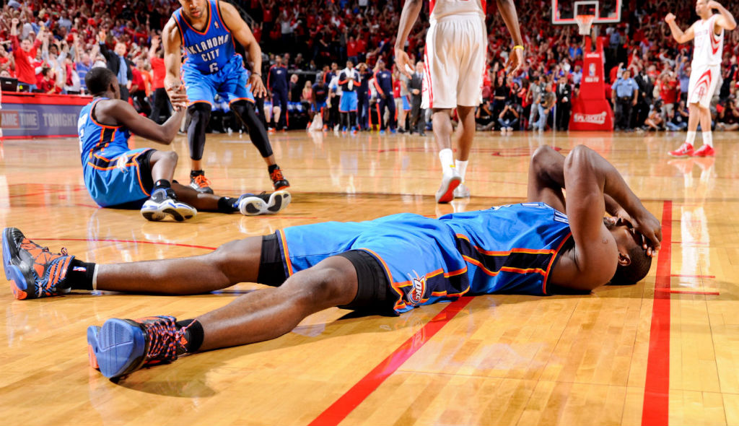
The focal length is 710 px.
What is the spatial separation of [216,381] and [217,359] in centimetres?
14

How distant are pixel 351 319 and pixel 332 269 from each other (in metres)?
0.33

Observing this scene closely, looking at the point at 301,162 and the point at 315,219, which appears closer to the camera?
the point at 315,219

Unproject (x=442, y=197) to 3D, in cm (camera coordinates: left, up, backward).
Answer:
(-47, 10, -454)

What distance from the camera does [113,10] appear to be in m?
19.9

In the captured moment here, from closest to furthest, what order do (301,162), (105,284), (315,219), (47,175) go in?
1. (105,284)
2. (315,219)
3. (47,175)
4. (301,162)

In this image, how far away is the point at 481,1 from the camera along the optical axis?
511 cm

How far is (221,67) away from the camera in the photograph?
16.7 ft

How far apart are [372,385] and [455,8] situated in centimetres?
392

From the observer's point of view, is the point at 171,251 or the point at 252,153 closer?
the point at 171,251

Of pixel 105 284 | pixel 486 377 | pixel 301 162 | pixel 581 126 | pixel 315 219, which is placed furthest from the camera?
pixel 581 126

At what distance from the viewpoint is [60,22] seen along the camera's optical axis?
17.0 meters

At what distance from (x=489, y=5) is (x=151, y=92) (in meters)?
11.6

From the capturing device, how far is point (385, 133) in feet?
54.4

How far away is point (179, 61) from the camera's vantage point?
4.99 metres

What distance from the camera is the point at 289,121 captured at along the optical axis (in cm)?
2031

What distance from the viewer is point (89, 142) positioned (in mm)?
4418

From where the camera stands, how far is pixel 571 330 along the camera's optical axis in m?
2.00

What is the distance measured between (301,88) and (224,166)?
13559 mm

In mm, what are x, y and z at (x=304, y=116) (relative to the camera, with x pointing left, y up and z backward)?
(1888, 2816, -20766)

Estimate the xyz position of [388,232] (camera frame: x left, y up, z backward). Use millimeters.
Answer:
(-57, -59, -2119)

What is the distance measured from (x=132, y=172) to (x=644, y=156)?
21.0 feet

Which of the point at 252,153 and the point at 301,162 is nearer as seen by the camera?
the point at 301,162
